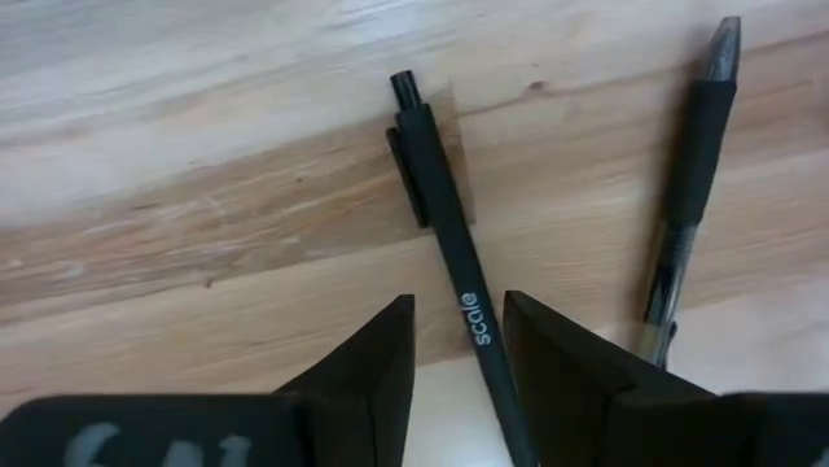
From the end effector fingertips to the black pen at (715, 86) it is 0.091 metres.
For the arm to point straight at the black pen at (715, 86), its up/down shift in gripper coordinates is 0.055 metres up.
